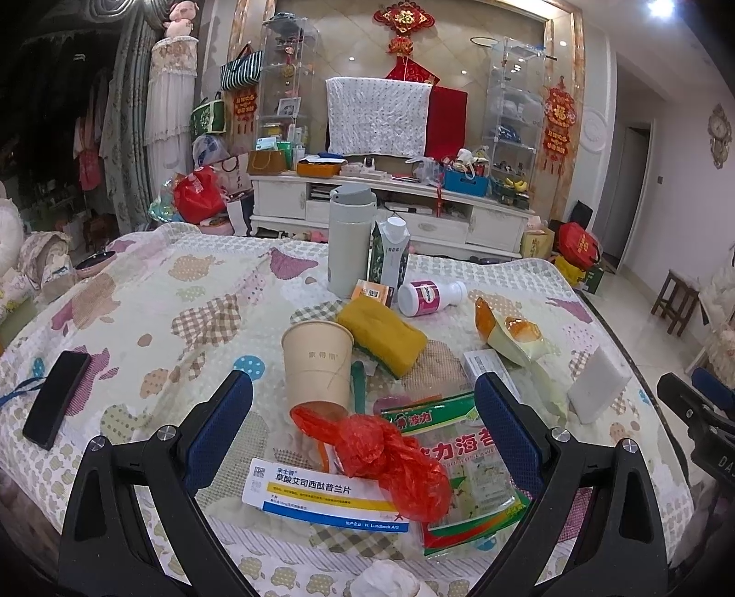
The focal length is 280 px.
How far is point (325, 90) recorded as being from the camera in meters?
1.710

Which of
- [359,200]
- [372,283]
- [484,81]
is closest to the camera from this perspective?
[359,200]

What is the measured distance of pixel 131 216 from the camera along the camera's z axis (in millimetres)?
1665

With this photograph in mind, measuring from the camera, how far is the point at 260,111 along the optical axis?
171.3 centimetres

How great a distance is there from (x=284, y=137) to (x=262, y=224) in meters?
0.697

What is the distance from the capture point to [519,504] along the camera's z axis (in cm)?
14.8

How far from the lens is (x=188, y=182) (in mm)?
1744

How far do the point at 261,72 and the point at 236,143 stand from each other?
2.123 feet

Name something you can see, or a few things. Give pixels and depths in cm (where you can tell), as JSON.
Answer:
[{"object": "red plastic bag", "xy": [391, 464], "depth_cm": 17.4}, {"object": "flask", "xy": [349, 239], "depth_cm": 40.1}, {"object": "phone", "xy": [55, 400]}, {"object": "seaweed packet", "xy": [464, 464], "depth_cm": 18.6}, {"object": "upside-down paper cup", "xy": [317, 363], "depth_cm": 24.5}, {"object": "medicine box", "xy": [322, 498], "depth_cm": 17.0}]

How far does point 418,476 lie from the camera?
0.516 ft

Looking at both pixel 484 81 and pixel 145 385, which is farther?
pixel 484 81

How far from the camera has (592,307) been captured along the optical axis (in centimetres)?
157.9

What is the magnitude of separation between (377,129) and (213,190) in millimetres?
1289

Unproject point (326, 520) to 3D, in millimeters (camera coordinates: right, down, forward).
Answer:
(-27, 160, 158)

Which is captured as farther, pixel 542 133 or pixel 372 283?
pixel 542 133

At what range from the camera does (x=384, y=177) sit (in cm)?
178.7

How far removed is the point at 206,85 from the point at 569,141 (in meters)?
3.039

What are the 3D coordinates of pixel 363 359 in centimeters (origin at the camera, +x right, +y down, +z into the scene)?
(-0.1, 6.4, 30.4)
